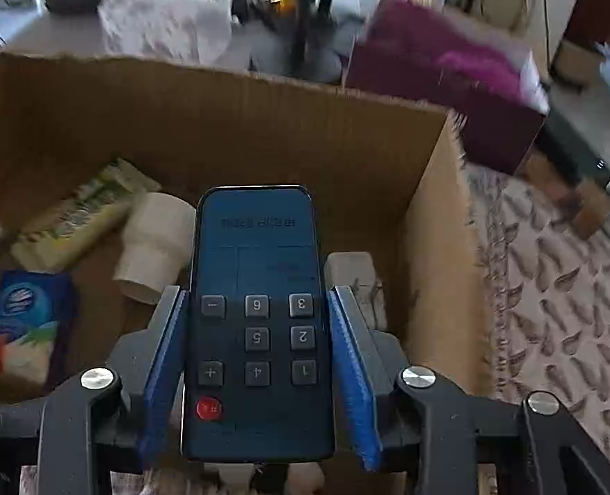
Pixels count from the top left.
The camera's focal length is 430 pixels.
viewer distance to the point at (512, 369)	281 mm
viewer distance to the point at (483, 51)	430 mm
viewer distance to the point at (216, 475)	216 mm
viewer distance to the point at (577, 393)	273 mm
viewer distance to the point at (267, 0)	556 mm
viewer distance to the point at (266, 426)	102 mm
